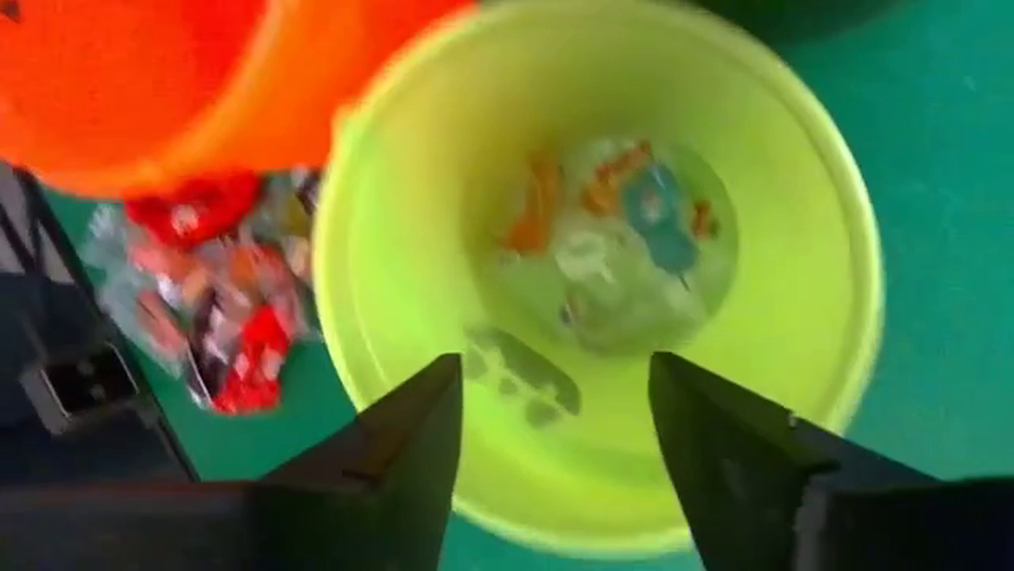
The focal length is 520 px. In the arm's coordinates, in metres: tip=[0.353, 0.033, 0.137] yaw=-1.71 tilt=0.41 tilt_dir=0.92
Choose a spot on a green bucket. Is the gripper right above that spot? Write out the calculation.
Green bucket: pixel (602, 252)
Spot straight below the gripper: (639, 287)
Error right in the image ≈ -0.016 m
Error up in the image ≈ 0.014 m
Image right, in the arm's axes = (cos(yaw), sin(yaw)) = (cos(-1.71), sin(-1.71)) = (-0.139, -0.990)
Image up, in the arm's axes = (-sin(yaw), cos(yaw)) = (0.990, -0.139)
Move = error right × image right + error up × image up = -0.016 × (-0.139, -0.990) + 0.014 × (0.990, -0.139) = (0.016, 0.014) m
Target = tip + move = (0.353, 0.033) + (0.016, 0.014) = (0.369, 0.047) m
Length of the move = √(0.016² + 0.014²) = 0.021 m
Lined up (within 0.02 m)? 0.021 ≥ 0.02, so no
